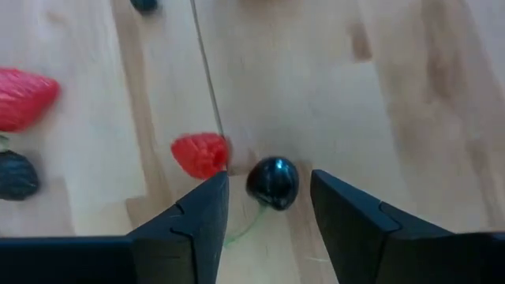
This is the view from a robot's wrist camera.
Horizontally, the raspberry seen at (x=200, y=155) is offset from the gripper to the left.
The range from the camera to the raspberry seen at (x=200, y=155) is 0.12 meters.
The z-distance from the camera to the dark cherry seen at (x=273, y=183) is 0.12 meters.
